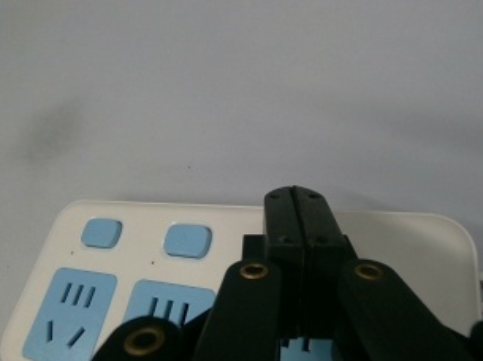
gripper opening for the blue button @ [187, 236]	0.012 m.
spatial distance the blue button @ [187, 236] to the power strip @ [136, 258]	0.022 m.
